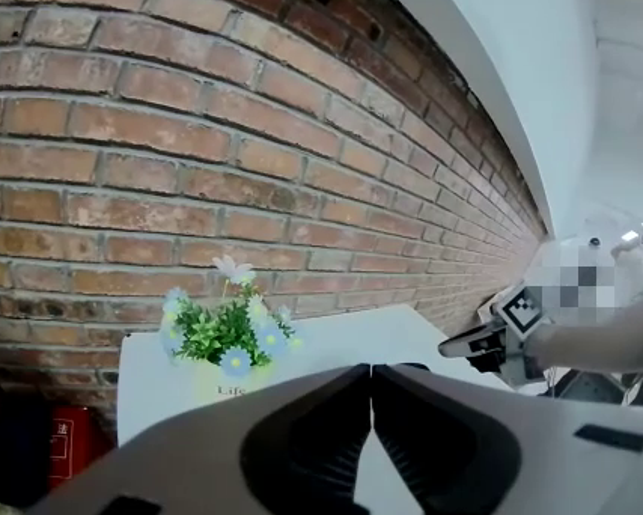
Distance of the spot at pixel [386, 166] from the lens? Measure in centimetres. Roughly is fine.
about 47 centimetres
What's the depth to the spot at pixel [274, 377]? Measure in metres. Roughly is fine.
about 0.39 metres
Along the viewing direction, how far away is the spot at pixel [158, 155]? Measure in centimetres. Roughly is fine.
about 28 centimetres
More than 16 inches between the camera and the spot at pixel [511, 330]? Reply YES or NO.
NO
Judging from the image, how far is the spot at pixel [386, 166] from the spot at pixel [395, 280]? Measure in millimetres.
about 369 millimetres
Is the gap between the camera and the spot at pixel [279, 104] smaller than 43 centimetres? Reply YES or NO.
YES
